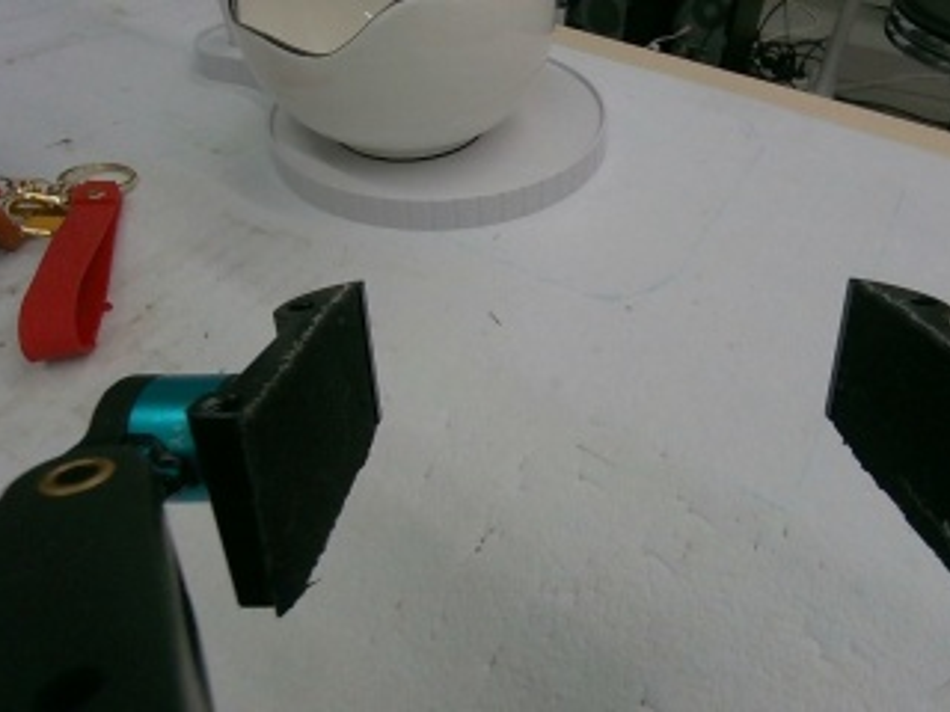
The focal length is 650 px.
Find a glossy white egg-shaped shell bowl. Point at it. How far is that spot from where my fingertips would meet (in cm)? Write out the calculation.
Where the fingertips would meet: at (602, 393), depth ≈ 11.2 cm
Glossy white egg-shaped shell bowl: at (402, 75), depth ≈ 23.7 cm
Forward = object depth - fingertip depth = 23.7 - 11.2 = 12.5 cm
Right of the fingertips ≈ -6.4 cm
Down from the fingertips ≈ -11.0 cm
Distance = sqrt(forward^2 + right^2 + down^2) = sqrt(12.5^2 + (-6.4)^2 + (-11.0)^2) = 17.8 cm
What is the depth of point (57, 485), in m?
0.067
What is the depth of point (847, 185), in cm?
31.4
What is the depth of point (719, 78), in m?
0.410
